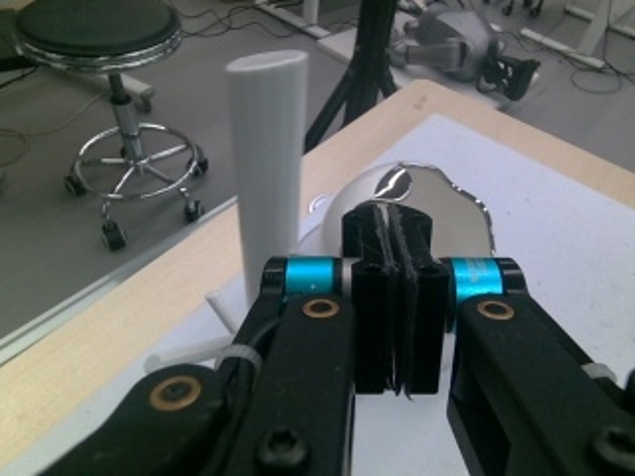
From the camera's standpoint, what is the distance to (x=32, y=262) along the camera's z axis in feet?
3.744

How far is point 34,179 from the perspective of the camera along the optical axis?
1.332 meters

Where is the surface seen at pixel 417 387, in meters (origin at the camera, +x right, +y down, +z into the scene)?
(0.021, 0.031, 0.088)

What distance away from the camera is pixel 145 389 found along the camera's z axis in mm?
60

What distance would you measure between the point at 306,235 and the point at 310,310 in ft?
1.080

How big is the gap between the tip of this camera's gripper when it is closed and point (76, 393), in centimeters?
29.2

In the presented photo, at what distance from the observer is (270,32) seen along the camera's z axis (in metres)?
2.119

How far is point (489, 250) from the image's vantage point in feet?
1.057

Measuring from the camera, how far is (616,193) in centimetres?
52.3

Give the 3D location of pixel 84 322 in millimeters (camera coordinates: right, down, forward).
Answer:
(-185, 67, 354)

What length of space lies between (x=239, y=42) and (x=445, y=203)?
1.956 meters

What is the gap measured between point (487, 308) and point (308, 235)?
330mm

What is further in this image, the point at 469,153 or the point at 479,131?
the point at 479,131

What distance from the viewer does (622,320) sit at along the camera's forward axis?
0.376m

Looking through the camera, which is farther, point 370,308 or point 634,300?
point 634,300

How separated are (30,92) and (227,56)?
758 millimetres

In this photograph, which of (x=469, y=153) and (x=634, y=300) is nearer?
(x=634, y=300)

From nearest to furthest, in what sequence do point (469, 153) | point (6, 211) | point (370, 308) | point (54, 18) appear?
point (370, 308), point (469, 153), point (54, 18), point (6, 211)

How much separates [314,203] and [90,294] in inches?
33.57

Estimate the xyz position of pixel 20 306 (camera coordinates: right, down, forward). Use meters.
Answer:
(-0.701, 0.162, 1.062)

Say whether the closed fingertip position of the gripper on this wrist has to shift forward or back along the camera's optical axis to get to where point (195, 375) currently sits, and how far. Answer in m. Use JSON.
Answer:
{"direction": "back", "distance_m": 0.050}

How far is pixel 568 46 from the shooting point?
232.7 centimetres

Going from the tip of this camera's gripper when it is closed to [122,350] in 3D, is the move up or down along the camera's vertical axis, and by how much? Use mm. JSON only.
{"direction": "down", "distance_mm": 78}

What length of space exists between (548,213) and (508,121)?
8.29 inches

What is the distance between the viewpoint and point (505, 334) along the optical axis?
6.6 centimetres

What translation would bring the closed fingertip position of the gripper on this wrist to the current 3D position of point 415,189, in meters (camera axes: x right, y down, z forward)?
(0.062, -0.046, 0.229)

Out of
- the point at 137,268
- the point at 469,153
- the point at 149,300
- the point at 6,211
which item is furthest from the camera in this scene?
the point at 6,211
